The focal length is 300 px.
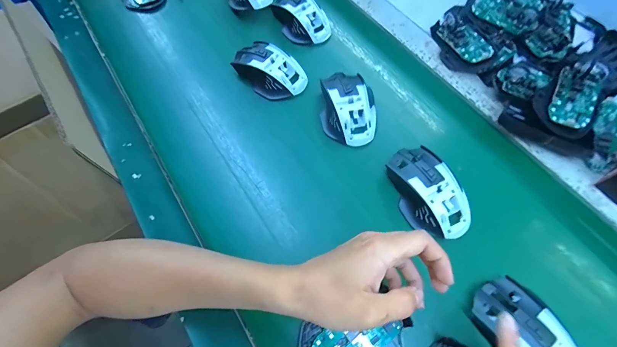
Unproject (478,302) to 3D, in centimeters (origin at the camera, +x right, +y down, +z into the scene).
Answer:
(16.9, 12.8, 29.6)

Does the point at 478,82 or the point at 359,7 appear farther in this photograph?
the point at 359,7

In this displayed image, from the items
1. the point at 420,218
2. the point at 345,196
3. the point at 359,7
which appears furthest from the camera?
the point at 359,7

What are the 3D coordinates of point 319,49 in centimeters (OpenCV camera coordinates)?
(1.8, -19.7, 47.3)

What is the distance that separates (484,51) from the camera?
43.3cm

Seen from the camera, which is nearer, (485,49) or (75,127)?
(485,49)

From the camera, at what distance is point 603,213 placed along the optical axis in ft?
1.160

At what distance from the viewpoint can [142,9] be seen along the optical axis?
51.4 cm

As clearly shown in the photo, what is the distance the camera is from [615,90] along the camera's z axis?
0.399 meters

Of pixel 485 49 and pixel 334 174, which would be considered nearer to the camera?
pixel 334 174

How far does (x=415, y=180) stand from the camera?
337mm

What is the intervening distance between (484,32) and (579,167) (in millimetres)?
242

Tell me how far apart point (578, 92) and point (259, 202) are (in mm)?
429

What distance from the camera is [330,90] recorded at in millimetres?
391

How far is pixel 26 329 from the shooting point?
23.4 centimetres

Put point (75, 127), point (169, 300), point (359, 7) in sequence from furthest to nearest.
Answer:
point (75, 127)
point (359, 7)
point (169, 300)

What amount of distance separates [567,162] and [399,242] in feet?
1.007

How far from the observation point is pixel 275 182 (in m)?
0.377

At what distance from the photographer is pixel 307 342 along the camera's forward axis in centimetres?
29.2

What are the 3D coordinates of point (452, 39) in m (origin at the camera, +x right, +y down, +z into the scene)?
(0.220, -0.206, 0.456)

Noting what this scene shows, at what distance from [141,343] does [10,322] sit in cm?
86.2

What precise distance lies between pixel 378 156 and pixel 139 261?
0.948ft

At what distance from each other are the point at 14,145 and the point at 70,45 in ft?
0.723
